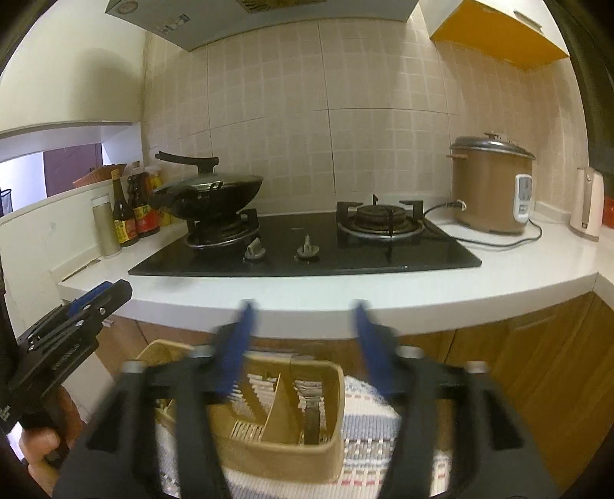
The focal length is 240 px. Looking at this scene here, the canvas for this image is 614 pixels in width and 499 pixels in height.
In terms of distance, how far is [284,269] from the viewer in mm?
393

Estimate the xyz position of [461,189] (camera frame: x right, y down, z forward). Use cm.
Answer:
(42.7, -16.7, 53.4)

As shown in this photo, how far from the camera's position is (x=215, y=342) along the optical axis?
8.3 cm

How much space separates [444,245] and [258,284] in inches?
14.44

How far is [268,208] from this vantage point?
876 millimetres

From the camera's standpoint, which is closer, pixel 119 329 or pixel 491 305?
pixel 491 305

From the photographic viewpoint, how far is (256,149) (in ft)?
2.622

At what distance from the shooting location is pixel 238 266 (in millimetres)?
419

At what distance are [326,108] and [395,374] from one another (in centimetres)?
84.5

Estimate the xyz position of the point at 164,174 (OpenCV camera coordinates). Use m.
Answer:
(-0.616, -0.330, 0.861)

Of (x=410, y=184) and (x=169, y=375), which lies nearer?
(x=169, y=375)

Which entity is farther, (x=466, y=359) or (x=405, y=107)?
(x=405, y=107)

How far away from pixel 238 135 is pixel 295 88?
272 millimetres

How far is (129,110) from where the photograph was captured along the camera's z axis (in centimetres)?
67.4

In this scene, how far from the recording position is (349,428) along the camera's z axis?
0.219m

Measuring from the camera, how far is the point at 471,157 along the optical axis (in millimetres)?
459

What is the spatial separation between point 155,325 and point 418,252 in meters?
0.527

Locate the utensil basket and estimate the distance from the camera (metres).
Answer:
(330, 388), 0.166 metres
